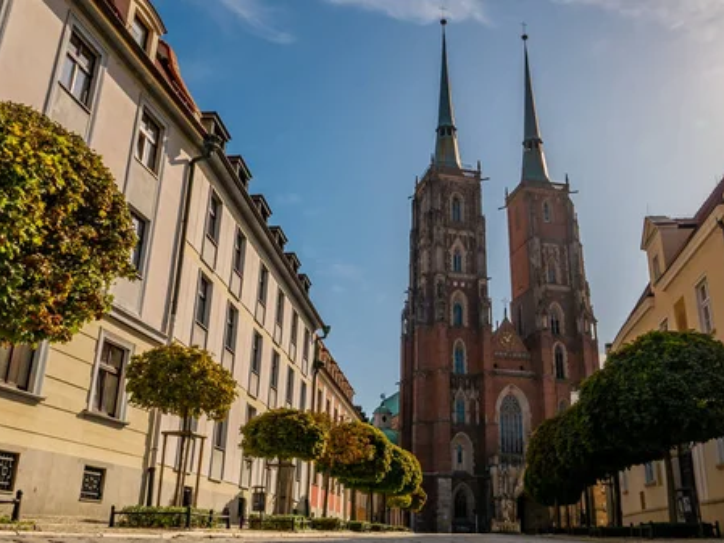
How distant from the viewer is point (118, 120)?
14.7 m

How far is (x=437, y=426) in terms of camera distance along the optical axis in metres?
70.0

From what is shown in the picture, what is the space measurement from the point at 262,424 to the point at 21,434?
914 centimetres

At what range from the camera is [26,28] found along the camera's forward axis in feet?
39.3

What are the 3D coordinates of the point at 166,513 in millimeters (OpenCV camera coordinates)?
(-3782, 4693, 12074)

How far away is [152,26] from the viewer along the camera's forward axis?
57.0ft

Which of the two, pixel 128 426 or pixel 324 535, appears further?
pixel 324 535

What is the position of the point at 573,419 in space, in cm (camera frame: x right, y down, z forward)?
(608, 427, 1779)

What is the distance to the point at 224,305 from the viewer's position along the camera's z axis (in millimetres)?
20981

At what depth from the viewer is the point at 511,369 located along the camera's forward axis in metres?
74.9

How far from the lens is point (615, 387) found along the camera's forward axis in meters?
15.2

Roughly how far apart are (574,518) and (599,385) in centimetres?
3723

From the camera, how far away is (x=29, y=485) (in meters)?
11.2

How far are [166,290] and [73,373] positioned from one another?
13.9 feet

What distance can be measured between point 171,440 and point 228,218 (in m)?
8.13

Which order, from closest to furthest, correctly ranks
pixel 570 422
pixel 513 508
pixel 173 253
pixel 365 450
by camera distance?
pixel 173 253, pixel 570 422, pixel 365 450, pixel 513 508

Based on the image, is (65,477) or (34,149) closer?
(34,149)

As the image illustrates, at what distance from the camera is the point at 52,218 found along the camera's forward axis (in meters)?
7.24

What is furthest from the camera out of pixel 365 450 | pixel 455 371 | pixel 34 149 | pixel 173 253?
pixel 455 371

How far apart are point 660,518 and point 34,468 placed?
22.3m

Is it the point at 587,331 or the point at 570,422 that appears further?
the point at 587,331

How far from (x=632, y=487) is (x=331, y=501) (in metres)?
20.2

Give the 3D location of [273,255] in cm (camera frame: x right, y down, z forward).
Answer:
(-387, -70, 2716)
